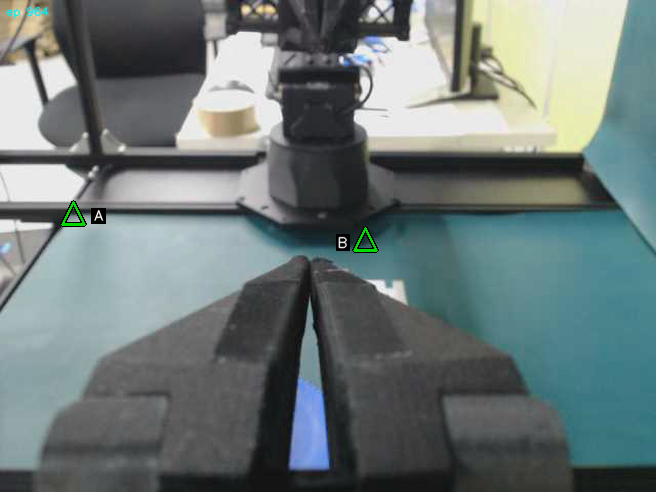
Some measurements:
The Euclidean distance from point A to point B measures 33.1 cm.
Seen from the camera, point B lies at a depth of 69.5 cm.
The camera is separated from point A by 75.0 cm.
